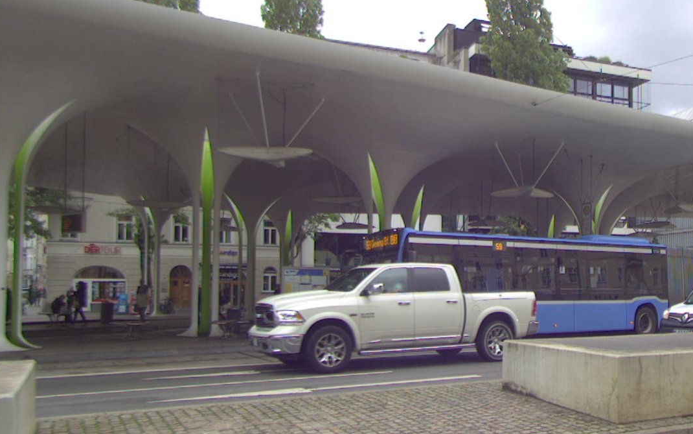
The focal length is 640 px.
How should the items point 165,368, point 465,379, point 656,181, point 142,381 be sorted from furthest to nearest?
1. point 656,181
2. point 165,368
3. point 142,381
4. point 465,379

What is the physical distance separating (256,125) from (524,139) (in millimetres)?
9323

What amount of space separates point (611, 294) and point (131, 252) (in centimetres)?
3893

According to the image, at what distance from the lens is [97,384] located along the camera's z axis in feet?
32.0

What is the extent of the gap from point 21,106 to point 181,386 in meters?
9.51

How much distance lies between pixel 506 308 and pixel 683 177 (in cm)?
2303

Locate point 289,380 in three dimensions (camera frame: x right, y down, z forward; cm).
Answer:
(-81, 227, 935)

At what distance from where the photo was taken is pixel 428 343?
38.6 ft

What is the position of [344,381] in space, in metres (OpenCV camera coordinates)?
(-0.02, 2.26, 9.07)

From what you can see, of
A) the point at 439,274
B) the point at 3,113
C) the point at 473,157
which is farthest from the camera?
the point at 473,157

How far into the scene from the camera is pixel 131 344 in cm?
1527

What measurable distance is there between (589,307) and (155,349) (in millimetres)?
11526

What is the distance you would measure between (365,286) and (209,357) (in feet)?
12.2

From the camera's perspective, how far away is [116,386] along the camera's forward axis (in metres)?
9.12

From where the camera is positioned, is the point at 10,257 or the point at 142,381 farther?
the point at 10,257

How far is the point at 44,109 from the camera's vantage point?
16425mm

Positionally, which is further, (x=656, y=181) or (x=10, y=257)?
(x=656, y=181)

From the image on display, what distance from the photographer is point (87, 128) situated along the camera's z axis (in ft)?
100

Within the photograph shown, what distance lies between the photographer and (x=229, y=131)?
20808mm

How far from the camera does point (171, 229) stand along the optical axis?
165ft

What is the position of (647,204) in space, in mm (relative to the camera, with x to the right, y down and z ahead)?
(19728, -909, 39572)

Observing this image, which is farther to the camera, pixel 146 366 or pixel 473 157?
pixel 473 157

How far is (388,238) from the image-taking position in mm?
15938
